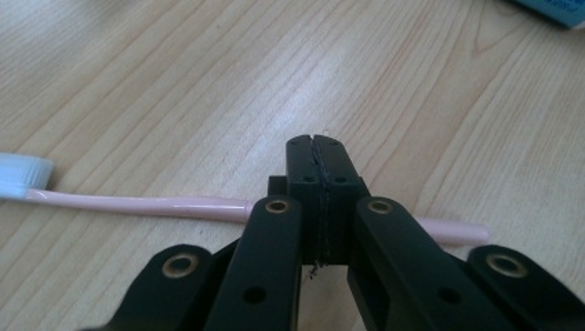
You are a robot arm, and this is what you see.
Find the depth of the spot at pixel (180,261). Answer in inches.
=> About 2.4 in.
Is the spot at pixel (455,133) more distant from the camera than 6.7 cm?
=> yep
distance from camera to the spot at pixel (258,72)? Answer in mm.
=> Roughly 134 mm from the viewpoint.
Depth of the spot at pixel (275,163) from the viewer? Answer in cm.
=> It's 12.1 cm away.
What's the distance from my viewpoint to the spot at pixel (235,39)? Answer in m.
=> Close to 0.139 m.
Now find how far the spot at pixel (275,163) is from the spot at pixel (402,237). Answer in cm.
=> About 6.7 cm.
